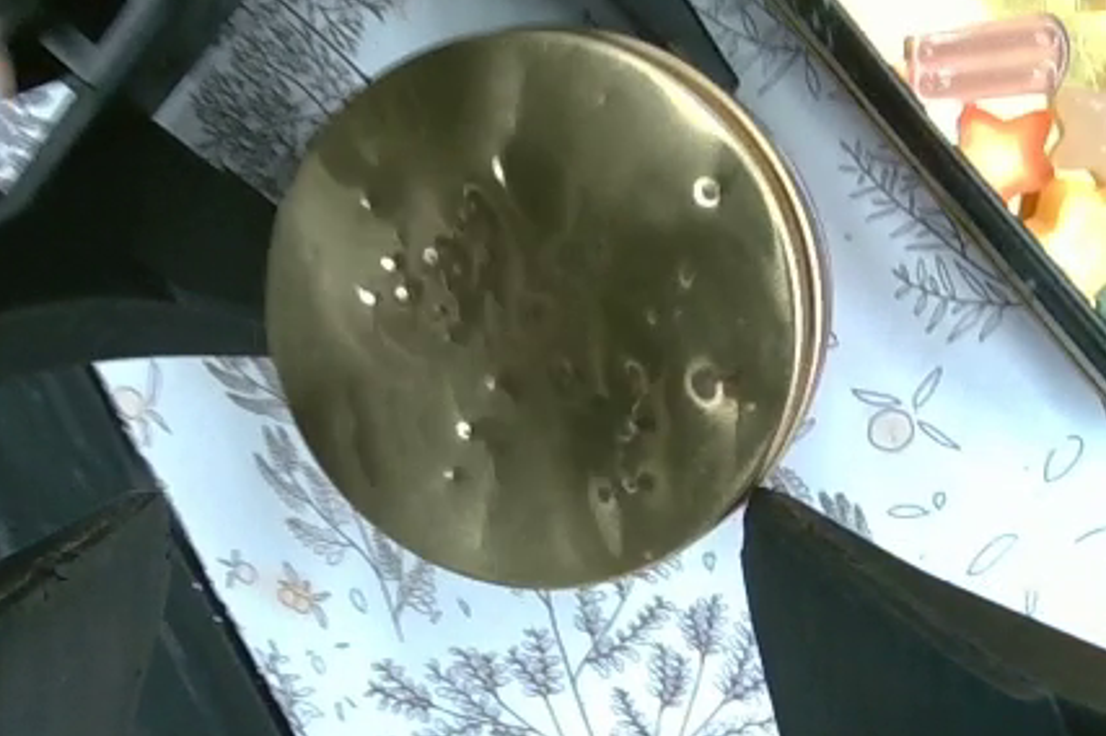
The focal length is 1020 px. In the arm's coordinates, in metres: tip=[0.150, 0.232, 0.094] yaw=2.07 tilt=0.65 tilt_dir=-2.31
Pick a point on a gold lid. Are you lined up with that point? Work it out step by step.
Gold lid: pixel (547, 283)
Spot straight below the gripper: (467, 497)
Gap right in the image: about 0.011 m
Gap up in the image: about 0.034 m
Image right, in the arm's axes = (cos(yaw), sin(yaw)) = (cos(2.07), sin(2.07)) = (-0.479, 0.878)
Image up, in the arm's axes = (-sin(yaw), cos(yaw)) = (-0.878, -0.479)
Move = gap right * image right + gap up * image up = 0.011 * (-0.479, 0.878) + 0.034 * (-0.878, -0.479) = (-0.035, -0.007) m
New position = tip + move = (0.150, 0.232) + (-0.035, -0.007) = (0.115, 0.225) m
Length of the move = sqrt((-0.035)^2 + (-0.007)^2) = 0.036 m
Lined up (within 0.02 m)? 0.036 >= 0.02, so no
